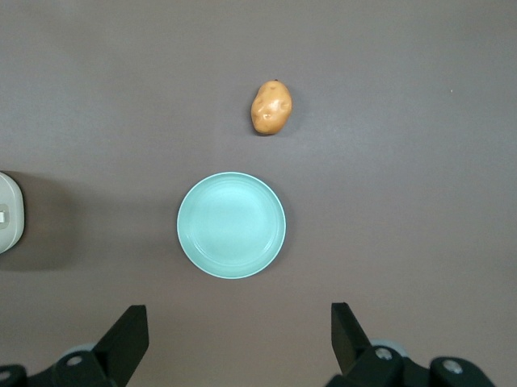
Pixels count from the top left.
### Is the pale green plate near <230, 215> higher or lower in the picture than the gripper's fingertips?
In the picture, the pale green plate near <230, 215> appears higher than the gripper's fingertips.

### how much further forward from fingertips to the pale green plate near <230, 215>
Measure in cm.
Along the tool axis, the pale green plate near <230, 215> sits beyond the tool tip by 42cm.

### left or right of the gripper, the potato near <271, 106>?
From the hand's current position, the potato near <271, 106> is to the right.

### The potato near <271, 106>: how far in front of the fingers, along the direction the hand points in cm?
Along where the gripper points, the separation between its tips and the potato near <271, 106> is 39cm.

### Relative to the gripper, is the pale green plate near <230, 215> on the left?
yes

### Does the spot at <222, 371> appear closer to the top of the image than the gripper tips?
No.

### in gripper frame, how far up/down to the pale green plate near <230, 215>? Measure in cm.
The up/down offset of the pale green plate near <230, 215> from the tool axis, in the gripper's own frame, is 4cm down.

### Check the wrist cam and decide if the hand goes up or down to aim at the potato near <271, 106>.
Per the wrist feed, pointing the jaws at the potato near <271, 106> needs a move up.

